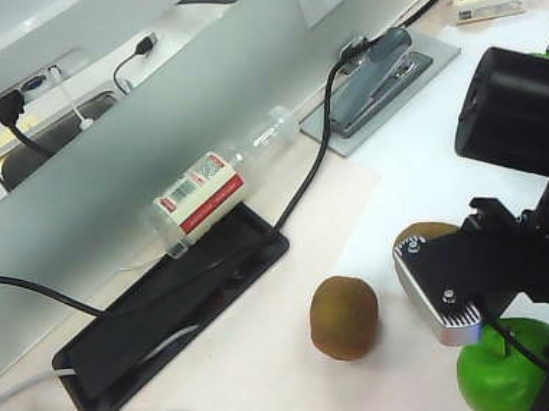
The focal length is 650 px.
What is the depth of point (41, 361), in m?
0.704
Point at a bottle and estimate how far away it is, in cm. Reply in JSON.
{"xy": [225, 172], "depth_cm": 68.5}
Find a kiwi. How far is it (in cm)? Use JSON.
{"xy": [343, 305], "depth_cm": 53.8}
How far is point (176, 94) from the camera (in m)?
0.670
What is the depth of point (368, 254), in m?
0.624
